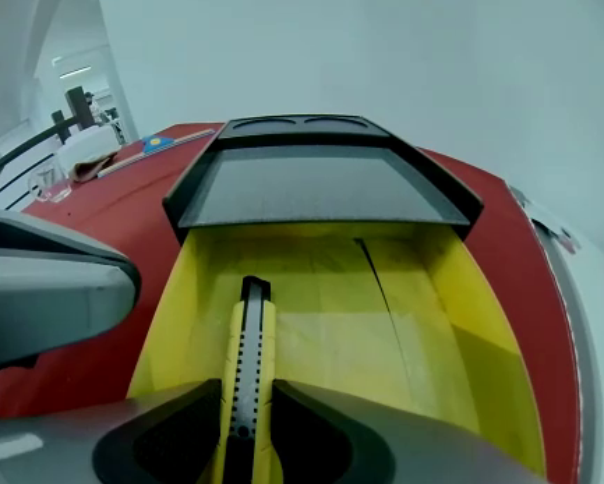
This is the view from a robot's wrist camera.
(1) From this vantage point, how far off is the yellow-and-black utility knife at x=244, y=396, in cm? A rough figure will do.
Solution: Around 9 centimeters
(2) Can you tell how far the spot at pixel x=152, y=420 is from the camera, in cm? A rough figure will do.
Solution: Around 4 centimeters
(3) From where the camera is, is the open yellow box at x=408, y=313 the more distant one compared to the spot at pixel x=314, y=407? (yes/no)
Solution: Yes
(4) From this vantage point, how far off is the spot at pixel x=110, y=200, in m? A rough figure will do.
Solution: Around 0.28 meters
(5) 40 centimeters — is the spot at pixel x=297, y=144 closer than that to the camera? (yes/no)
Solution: Yes
